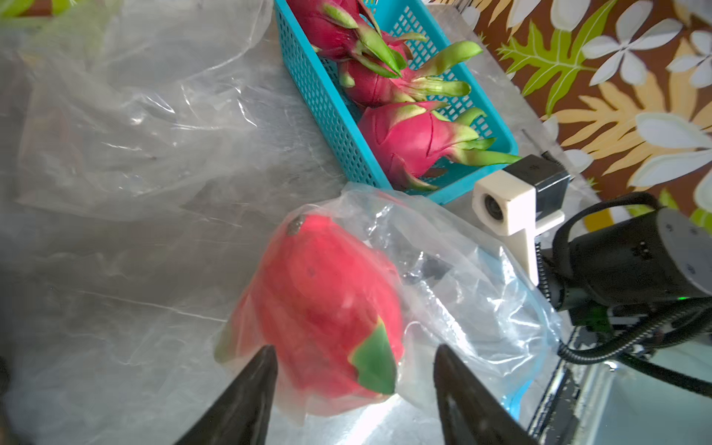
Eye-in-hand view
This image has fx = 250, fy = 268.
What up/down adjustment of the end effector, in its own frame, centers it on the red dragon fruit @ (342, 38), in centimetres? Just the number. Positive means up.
13.6

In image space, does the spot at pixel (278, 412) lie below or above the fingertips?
Below

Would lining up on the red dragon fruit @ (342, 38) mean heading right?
No

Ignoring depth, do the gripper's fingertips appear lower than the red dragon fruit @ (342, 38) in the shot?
Yes

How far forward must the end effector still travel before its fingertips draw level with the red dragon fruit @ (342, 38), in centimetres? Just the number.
30.1

